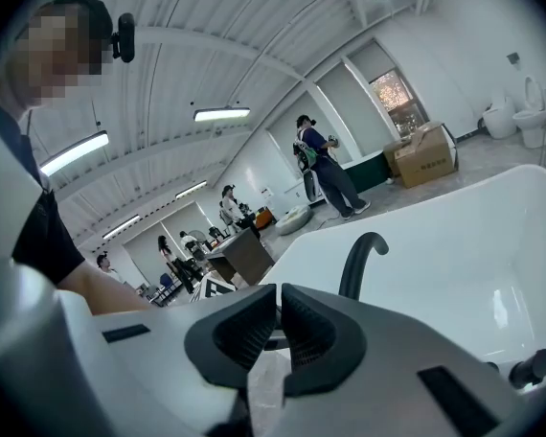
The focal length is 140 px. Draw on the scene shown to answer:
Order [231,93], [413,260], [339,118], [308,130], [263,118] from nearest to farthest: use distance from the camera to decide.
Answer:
[413,260]
[308,130]
[231,93]
[339,118]
[263,118]

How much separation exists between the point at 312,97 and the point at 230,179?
143.64 inches

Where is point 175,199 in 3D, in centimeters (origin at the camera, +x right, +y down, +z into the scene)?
(-297.5, -55.6, 401.9)

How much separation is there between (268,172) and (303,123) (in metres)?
2.385

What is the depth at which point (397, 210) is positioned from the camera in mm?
584

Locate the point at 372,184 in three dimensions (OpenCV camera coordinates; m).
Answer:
(1.835, -0.631, 2.324)

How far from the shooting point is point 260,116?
314.2 cm

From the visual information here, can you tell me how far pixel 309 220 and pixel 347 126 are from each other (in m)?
2.173

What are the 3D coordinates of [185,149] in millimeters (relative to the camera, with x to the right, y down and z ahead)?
(-1915, -1466, 2744)

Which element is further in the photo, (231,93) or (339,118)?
(339,118)

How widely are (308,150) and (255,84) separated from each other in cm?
182.8

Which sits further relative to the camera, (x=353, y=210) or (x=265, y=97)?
(x=265, y=97)

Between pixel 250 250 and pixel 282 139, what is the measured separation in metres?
3.044

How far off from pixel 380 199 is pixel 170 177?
178.92 inches

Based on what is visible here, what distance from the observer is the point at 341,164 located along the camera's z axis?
2.994 meters

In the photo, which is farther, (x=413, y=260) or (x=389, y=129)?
(x=389, y=129)

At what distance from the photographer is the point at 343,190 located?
1.801 m

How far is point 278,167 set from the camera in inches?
149.73

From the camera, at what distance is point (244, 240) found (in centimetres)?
164.2

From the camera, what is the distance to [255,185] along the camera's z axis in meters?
4.605

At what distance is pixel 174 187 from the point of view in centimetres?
355.3

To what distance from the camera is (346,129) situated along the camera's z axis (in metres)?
2.524

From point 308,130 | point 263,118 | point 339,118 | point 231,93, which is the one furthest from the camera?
point 263,118
